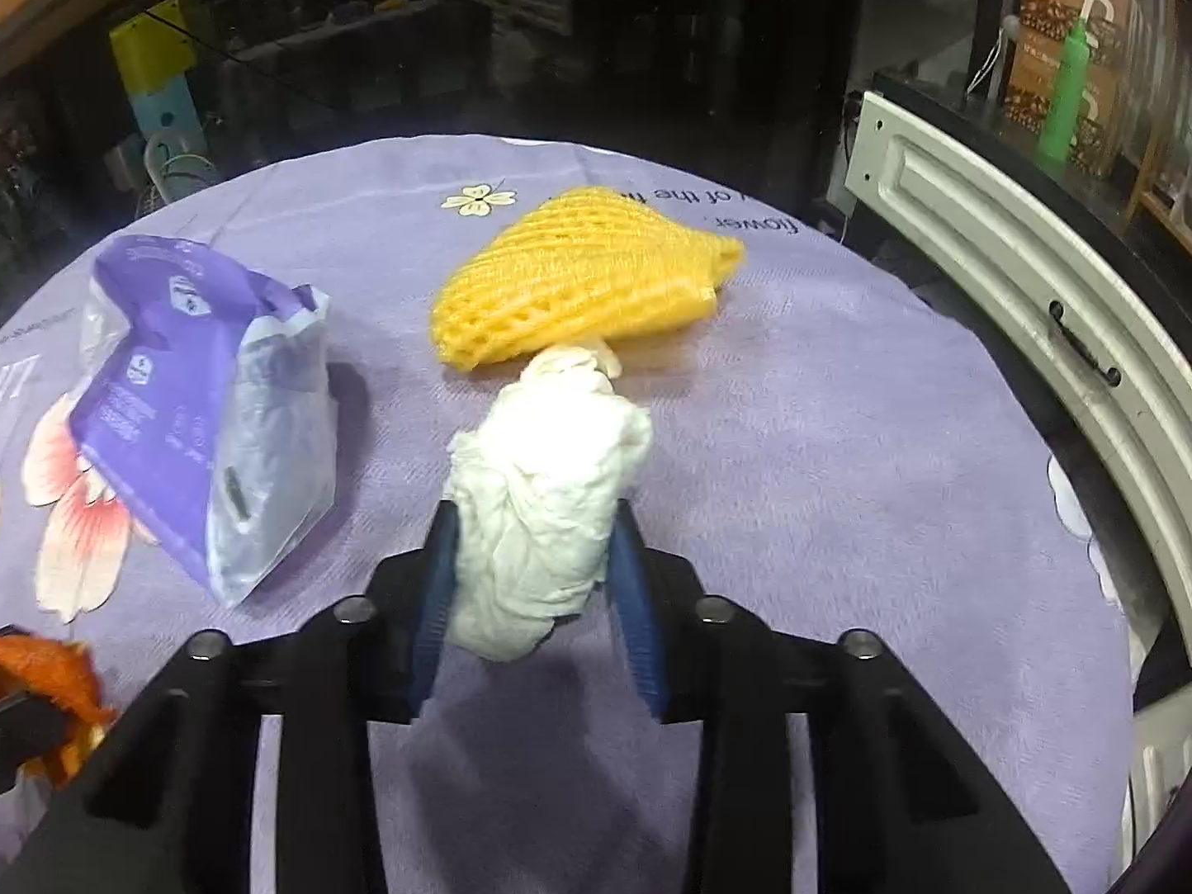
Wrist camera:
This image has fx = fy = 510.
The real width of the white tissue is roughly 4.0 centimetres.
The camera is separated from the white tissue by 11.3 centimetres.
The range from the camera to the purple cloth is 13.4 centimetres.
